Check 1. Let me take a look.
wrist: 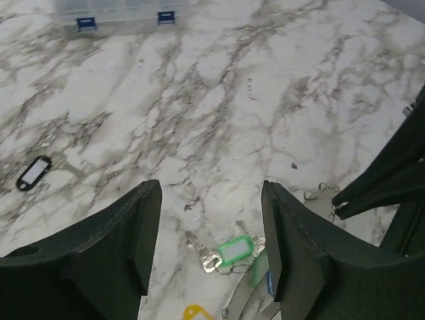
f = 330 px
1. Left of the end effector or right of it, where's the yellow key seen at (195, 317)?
Left
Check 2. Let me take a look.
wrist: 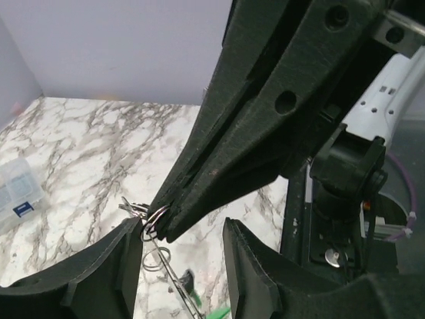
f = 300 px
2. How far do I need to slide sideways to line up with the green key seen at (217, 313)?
34 mm right
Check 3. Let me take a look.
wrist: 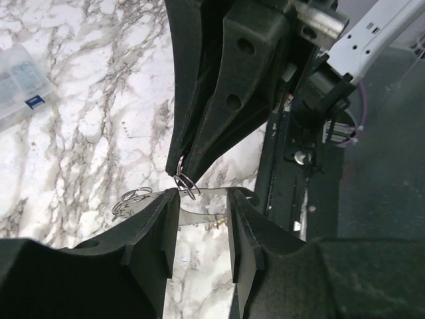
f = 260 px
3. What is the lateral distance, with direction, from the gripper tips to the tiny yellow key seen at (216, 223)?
10 mm right
